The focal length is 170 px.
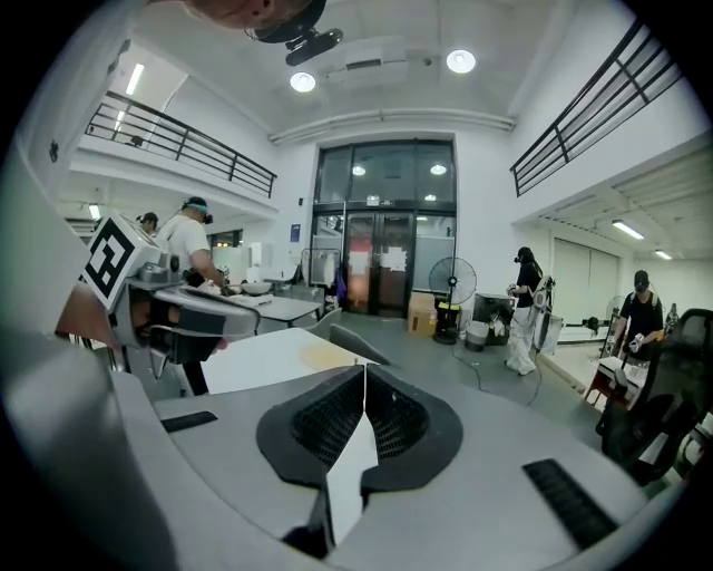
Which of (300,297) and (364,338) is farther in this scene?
(300,297)

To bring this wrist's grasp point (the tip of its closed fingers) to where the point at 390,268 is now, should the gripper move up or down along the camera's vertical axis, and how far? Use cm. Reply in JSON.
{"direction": "up", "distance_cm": 42.7}

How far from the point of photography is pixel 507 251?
114.82 inches

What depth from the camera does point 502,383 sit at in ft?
4.91

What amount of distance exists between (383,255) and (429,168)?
8.018ft

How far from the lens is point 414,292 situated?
3.67 metres

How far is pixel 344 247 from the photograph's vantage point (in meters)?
4.08

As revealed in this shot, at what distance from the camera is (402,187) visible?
3658 mm

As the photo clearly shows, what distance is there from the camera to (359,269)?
4.07 metres

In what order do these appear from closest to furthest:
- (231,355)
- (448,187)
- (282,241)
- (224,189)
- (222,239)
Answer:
(231,355) < (224,189) < (448,187) < (282,241) < (222,239)

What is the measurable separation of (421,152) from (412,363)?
4.64m

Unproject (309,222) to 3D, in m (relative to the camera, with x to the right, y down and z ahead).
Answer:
(-1.406, -1.597, 4.103)

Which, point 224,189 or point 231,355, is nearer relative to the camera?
point 231,355

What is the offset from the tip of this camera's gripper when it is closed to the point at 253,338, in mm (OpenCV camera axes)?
(-592, 243, 692)

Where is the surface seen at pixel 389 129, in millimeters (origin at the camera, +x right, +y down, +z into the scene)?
(634, -3782, 3249)

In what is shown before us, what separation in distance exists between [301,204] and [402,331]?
3920 millimetres

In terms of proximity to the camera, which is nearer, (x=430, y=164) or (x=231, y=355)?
(x=231, y=355)

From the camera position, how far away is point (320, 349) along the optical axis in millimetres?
706

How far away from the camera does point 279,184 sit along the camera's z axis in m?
4.14

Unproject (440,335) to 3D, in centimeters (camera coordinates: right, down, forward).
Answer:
(146.3, 96.9, 296.4)

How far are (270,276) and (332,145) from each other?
158.18 inches

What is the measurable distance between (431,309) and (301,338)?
2.68 metres

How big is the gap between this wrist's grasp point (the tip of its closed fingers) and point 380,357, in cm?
79.2

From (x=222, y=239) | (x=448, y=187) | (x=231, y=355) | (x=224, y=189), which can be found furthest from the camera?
(x=222, y=239)

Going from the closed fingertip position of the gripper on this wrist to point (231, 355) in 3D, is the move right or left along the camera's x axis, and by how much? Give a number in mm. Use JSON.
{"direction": "left", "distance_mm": 592}

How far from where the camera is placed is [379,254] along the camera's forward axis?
3.93 meters

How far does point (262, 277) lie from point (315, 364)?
433.7 cm
